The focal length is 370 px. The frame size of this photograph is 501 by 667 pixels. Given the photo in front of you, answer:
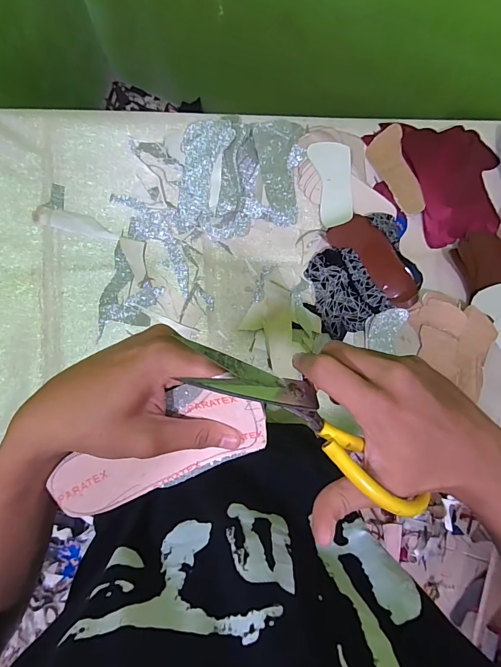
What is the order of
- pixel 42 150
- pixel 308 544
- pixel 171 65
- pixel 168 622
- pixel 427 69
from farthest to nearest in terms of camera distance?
pixel 171 65 > pixel 427 69 > pixel 42 150 > pixel 308 544 > pixel 168 622

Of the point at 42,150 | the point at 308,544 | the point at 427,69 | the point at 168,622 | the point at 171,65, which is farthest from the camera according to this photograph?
the point at 171,65

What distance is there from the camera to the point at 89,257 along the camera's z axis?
65.0 cm

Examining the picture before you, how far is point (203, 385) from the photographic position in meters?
0.188

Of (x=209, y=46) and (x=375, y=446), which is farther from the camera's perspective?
(x=209, y=46)

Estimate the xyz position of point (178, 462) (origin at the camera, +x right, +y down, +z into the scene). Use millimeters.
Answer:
(-52, 93, 265)

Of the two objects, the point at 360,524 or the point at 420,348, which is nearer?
the point at 360,524

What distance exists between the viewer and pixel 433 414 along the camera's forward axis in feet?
0.769

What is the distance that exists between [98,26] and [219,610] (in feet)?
5.087

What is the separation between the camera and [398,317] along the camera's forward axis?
67.0cm

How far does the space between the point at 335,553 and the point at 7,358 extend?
59.6 centimetres

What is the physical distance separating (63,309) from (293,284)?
0.413 meters

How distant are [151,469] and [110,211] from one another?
0.534m

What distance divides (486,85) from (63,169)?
1.109m

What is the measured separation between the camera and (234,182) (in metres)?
0.651

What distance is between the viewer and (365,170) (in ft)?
2.295

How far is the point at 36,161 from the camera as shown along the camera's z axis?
2.108 feet

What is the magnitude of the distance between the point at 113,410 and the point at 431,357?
643mm

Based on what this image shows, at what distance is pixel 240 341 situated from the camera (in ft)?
2.204

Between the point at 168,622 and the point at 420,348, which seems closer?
the point at 168,622

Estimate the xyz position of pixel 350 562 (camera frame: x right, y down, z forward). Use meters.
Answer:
(0.078, 0.181, 0.290)

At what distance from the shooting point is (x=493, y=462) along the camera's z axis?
24.5 cm

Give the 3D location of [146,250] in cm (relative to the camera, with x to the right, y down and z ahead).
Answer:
(-18.6, -14.8, 65.7)
